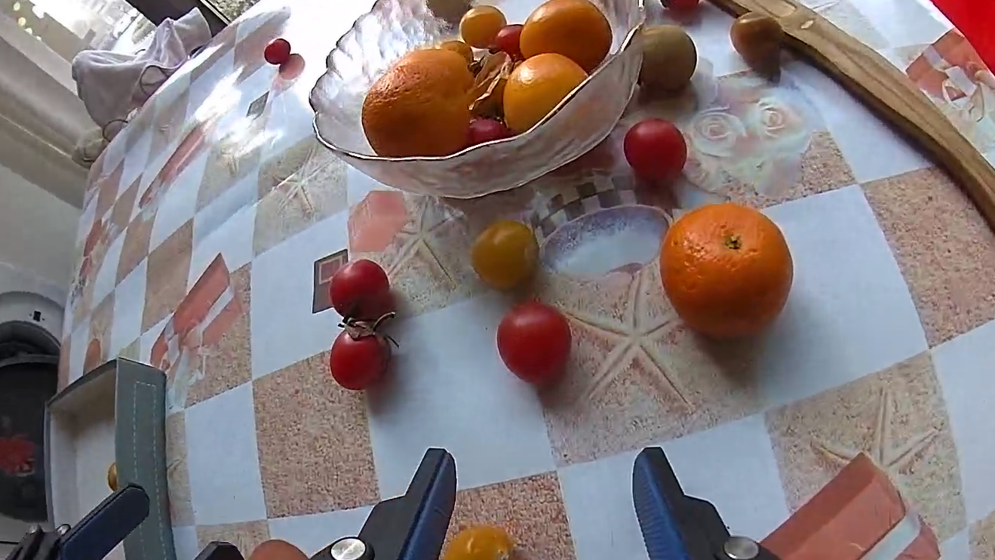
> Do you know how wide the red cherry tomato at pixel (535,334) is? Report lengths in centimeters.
about 2.2 centimeters
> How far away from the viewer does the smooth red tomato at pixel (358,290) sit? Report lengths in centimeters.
about 15.5 centimeters
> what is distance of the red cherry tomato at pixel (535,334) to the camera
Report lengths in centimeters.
about 13.3 centimeters
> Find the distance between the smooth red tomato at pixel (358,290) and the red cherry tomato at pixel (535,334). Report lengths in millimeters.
about 69 millimeters
